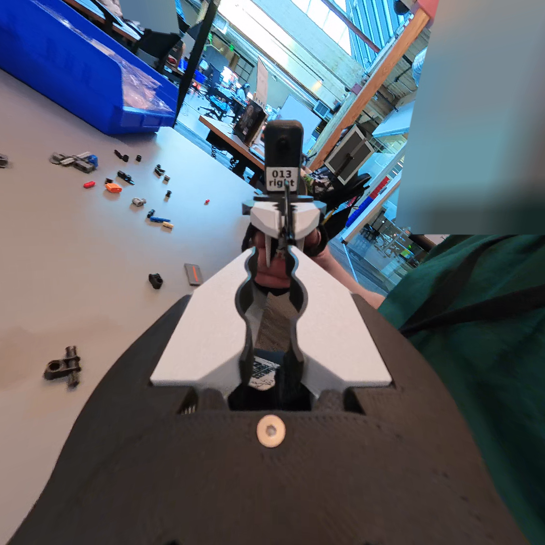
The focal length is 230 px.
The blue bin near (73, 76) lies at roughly 32.6cm from the camera.
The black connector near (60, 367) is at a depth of 12.6cm.
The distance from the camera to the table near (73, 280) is 17.2cm.
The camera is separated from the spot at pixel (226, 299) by 9.1cm.
